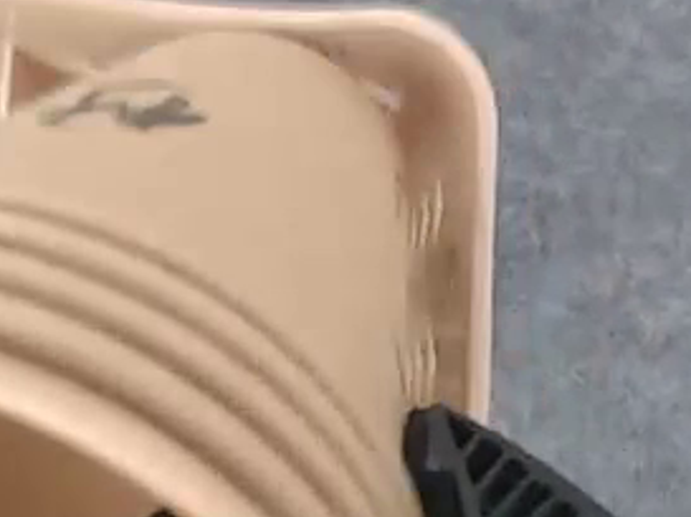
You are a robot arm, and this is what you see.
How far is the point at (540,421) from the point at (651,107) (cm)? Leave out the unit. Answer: 9.8
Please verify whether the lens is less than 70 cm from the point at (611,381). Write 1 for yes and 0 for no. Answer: 1
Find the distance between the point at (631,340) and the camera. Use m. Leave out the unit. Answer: 0.319
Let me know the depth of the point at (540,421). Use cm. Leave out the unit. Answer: 31.5
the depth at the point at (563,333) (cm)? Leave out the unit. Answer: 31.8
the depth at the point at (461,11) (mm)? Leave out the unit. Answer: 331
